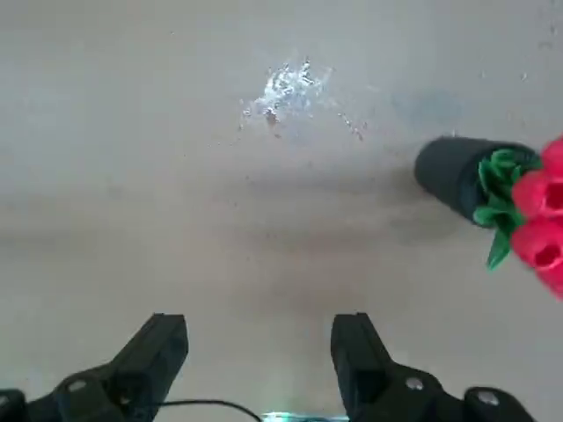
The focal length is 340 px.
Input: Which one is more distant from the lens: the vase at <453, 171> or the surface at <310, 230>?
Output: It would be the surface at <310, 230>.
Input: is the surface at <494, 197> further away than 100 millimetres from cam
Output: Yes
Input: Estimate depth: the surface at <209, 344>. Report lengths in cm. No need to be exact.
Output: I'd say 67 centimetres.
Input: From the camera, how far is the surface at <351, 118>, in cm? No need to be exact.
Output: Roughly 53 centimetres from the viewpoint.
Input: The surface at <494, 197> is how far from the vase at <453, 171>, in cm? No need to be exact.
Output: approx 5 centimetres
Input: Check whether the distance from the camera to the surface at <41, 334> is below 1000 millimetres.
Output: Yes
